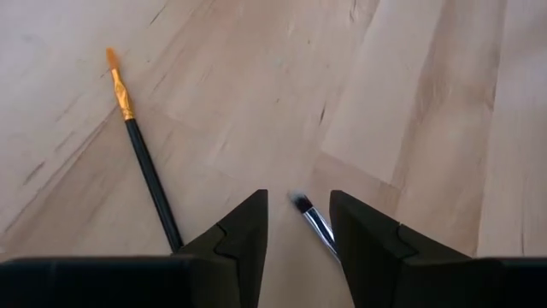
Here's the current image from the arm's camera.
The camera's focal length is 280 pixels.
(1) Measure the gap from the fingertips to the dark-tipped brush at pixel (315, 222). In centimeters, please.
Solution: 1.8 cm
